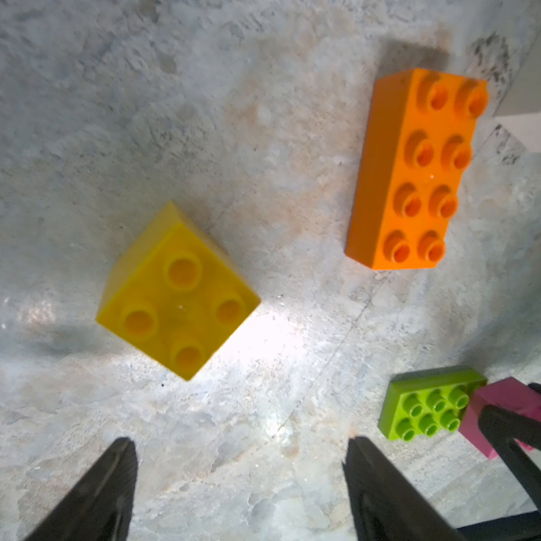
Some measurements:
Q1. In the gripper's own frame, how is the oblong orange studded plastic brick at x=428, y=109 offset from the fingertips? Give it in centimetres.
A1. right 6.0 / up 8.9 / forward 4.7

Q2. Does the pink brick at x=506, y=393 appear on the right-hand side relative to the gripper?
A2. yes

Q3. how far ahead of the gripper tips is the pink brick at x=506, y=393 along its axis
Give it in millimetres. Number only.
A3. 66

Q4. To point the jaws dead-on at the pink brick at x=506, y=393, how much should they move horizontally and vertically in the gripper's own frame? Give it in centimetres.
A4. right 15.3 / down 4.7

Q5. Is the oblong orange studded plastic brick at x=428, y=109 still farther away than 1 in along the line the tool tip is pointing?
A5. yes

